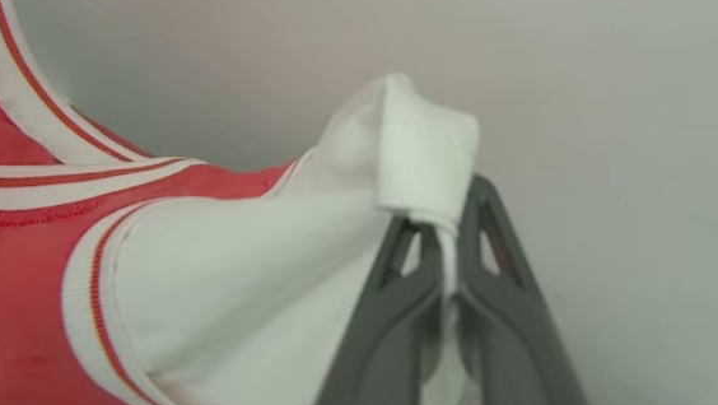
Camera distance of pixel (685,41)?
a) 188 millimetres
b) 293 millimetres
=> b
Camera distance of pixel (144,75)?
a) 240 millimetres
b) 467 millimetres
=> b
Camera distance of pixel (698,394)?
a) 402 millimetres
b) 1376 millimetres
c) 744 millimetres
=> a
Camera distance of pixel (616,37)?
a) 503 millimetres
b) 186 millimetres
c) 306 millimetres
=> c
